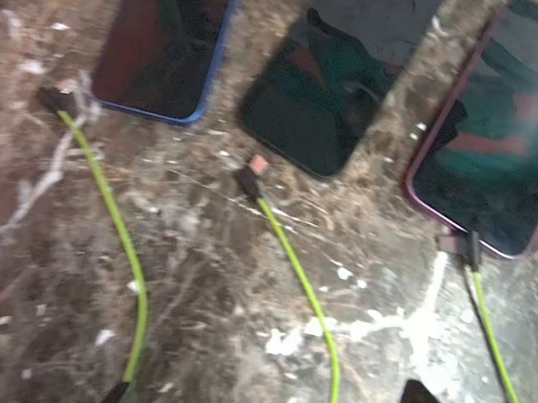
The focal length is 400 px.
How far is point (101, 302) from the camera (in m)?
0.210
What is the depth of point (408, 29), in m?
0.247
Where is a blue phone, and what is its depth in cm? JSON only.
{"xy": [163, 43], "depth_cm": 24.5}
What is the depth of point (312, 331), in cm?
20.5
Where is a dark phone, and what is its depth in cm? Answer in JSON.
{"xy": [309, 107], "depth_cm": 23.4}
